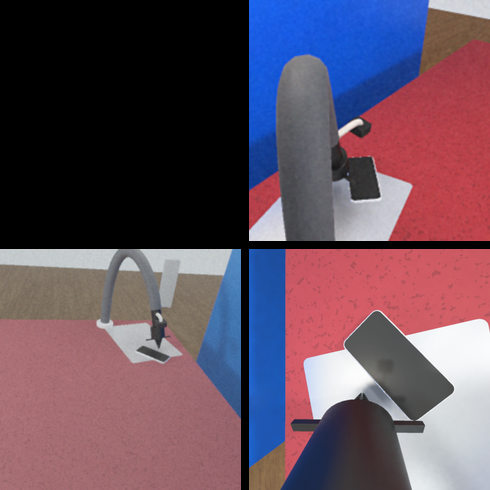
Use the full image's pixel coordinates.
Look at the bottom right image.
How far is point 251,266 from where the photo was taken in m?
0.35

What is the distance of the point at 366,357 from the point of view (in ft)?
0.45

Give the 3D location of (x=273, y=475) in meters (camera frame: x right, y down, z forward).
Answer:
(-1.009, 1.105, 0.997)

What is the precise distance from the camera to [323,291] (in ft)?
0.50

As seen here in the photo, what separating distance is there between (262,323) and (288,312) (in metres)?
0.38

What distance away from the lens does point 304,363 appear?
0.532 ft

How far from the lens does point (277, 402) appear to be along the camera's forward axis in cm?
45.1

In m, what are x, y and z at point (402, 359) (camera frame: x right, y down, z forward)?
(0.045, -0.014, 0.129)

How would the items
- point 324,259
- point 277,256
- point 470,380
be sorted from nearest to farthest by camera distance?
1. point 470,380
2. point 324,259
3. point 277,256

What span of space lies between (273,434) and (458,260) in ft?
2.57

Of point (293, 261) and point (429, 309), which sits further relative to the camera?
point (293, 261)

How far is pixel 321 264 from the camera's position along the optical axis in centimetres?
15.2

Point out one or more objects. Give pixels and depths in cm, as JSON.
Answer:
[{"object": "phone", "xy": [398, 366], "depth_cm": 13.0}]

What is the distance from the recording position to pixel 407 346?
12.8 cm

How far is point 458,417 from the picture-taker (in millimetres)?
128

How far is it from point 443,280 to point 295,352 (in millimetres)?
247

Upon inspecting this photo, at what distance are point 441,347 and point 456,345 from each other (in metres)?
0.02

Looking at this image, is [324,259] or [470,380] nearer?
[470,380]
